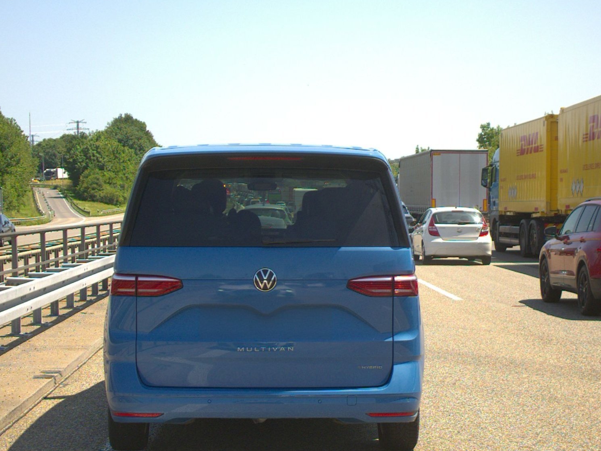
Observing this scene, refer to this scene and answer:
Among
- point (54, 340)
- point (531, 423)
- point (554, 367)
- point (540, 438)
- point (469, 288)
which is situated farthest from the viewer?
point (469, 288)

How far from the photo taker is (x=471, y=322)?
1773 cm

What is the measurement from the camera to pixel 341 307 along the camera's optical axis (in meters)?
7.73

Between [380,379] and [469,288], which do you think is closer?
[380,379]

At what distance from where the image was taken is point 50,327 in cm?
1595

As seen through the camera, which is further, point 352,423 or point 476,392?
point 476,392

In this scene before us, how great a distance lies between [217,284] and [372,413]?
3.67 ft

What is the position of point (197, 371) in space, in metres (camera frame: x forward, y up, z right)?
(7.70, -0.81, -0.58)

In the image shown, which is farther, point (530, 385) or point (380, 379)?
point (530, 385)

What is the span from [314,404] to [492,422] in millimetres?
2426

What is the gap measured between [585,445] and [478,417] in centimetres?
135

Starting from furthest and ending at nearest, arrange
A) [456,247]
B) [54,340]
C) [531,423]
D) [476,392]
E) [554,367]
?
[456,247] > [54,340] > [554,367] > [476,392] > [531,423]

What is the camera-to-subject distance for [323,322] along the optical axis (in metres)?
7.67

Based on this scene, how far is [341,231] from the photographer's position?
779cm

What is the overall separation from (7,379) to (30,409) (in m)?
1.60

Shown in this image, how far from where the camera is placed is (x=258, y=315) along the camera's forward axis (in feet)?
25.4

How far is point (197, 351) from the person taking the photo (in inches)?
303

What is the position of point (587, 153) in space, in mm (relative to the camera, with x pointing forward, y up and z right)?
(33749, 1741, 7011)

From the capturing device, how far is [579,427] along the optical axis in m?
9.59

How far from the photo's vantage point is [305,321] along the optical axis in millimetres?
7805

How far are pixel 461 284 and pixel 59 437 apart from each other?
17.6m

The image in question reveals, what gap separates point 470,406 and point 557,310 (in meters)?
9.84

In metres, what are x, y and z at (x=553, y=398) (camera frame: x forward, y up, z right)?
(10.90, -1.36, 2.00)
